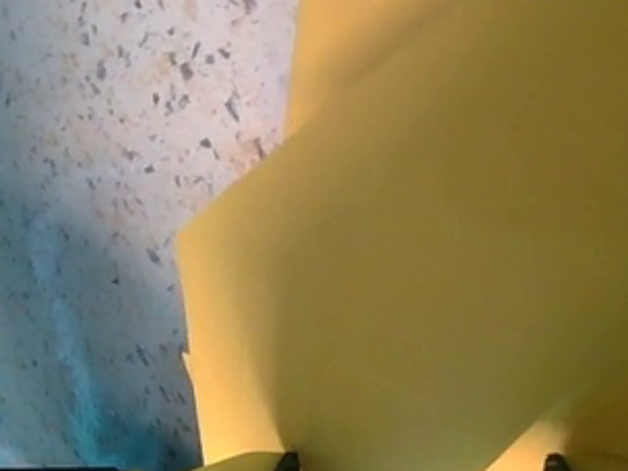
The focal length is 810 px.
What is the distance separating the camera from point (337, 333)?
0.283 ft

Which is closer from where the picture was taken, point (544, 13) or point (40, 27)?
point (544, 13)

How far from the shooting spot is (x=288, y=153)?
87 millimetres

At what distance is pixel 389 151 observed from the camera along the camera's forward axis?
3.01 inches

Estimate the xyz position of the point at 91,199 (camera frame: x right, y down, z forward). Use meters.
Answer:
(-0.044, -0.008, 0.170)

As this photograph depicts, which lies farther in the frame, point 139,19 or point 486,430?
point 139,19

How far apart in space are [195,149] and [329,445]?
2.34 inches

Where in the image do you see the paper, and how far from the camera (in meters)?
(616,60), 0.063 meters

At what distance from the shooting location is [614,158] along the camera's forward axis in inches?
2.55

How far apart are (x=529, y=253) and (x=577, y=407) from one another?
20 millimetres

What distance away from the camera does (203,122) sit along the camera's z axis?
0.130 meters

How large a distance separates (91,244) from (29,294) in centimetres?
4.7

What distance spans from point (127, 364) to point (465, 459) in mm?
108

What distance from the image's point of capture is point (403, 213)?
77mm

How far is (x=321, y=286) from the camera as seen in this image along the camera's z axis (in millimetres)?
85

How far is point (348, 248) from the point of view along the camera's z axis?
0.082m

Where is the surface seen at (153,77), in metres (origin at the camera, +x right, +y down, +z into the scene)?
(-0.026, -0.026, 0.137)

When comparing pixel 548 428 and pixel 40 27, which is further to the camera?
pixel 40 27
